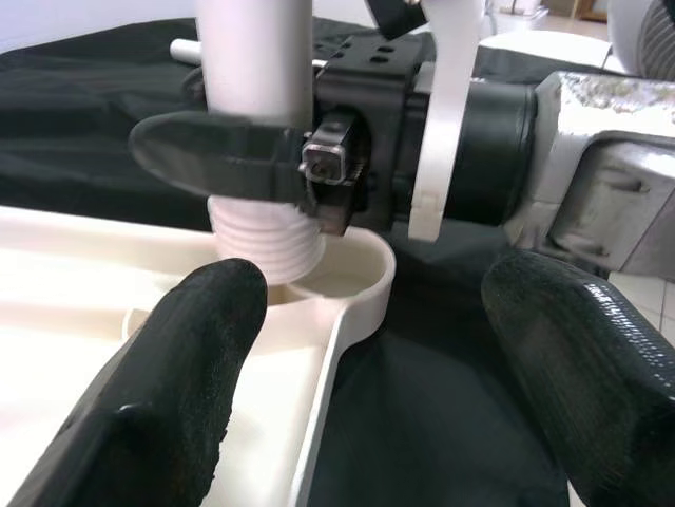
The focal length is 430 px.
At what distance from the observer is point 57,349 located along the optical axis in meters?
0.19

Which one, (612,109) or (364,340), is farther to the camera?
(364,340)

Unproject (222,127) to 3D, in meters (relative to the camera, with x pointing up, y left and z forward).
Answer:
(0.037, 0.035, 0.124)

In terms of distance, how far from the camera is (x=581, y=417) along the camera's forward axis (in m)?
0.07

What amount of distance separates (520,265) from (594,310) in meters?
0.02

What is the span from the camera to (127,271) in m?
0.21

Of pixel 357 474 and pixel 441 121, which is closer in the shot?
pixel 441 121

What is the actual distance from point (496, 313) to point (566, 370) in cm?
2.6

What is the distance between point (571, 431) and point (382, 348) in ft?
0.43

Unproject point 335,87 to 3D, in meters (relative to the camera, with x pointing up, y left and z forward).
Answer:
(0.047, 0.002, 0.119)

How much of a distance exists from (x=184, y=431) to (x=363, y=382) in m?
0.13

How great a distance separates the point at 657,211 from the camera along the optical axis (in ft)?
0.34

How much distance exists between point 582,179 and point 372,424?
116 millimetres

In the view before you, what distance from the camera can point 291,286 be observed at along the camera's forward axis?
0.18 meters

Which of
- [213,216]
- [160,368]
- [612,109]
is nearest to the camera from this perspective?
[160,368]

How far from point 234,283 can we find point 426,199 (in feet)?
0.20

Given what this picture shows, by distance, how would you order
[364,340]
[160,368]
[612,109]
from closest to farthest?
[160,368], [612,109], [364,340]

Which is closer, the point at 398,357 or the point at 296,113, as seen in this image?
the point at 296,113

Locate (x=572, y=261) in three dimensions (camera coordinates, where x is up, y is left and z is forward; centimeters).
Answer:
(-0.2, -6.9, 12.8)

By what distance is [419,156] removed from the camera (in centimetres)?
12.1

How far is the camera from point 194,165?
0.13 meters

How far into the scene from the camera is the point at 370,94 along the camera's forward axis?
0.12 meters

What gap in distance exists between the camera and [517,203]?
12.8 centimetres
